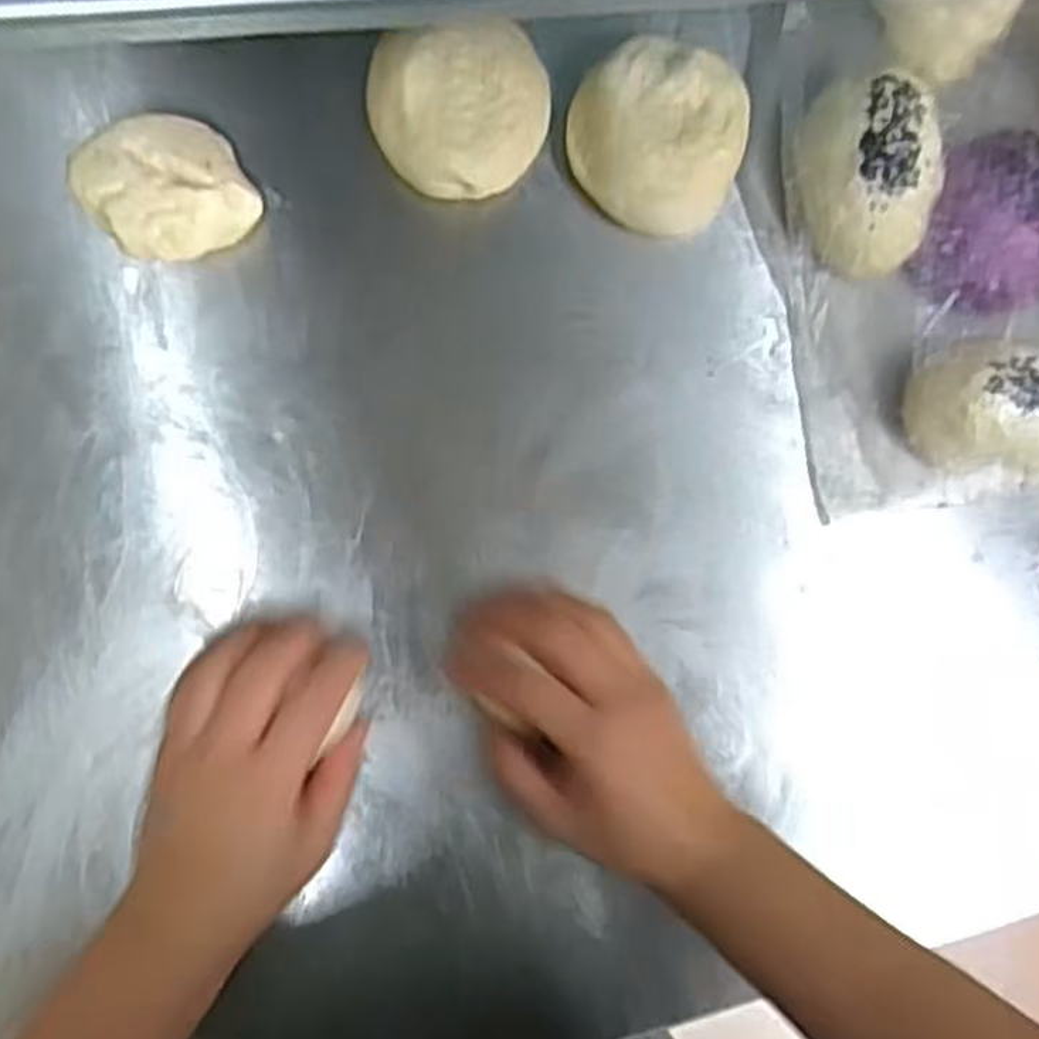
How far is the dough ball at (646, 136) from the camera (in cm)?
47.8
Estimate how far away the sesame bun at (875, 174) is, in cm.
47.0
